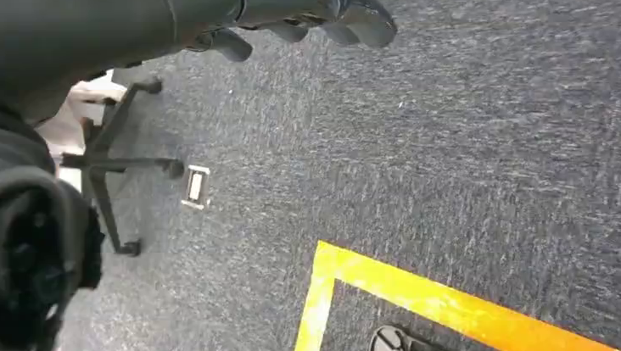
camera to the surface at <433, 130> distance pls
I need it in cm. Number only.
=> 52.6
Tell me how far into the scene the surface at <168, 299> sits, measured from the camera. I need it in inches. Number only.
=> 34.3
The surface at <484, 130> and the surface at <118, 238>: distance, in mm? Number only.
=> 1029
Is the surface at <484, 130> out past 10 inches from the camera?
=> Yes.
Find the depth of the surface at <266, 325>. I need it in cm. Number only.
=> 67.5
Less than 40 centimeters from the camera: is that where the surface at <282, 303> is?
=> No.
